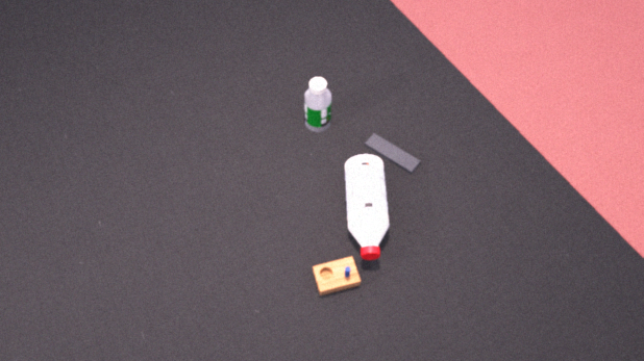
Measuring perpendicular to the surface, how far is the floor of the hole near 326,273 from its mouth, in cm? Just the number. 1.1
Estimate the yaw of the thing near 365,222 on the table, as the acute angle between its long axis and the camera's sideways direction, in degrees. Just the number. 89
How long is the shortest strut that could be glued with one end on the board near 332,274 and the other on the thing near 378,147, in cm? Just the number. 20.6
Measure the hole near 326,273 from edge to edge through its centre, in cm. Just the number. 2.2
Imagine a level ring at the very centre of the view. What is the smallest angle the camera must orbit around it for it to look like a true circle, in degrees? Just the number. 32
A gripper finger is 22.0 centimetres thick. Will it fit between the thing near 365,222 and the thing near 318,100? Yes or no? no
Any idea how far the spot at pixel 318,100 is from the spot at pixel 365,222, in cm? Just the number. 24.6
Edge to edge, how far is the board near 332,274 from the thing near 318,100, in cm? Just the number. 27.4
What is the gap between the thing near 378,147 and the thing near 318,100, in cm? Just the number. 8.1
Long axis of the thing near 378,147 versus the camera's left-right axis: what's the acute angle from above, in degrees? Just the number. 38
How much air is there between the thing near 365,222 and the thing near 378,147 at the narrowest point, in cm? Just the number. 4.0
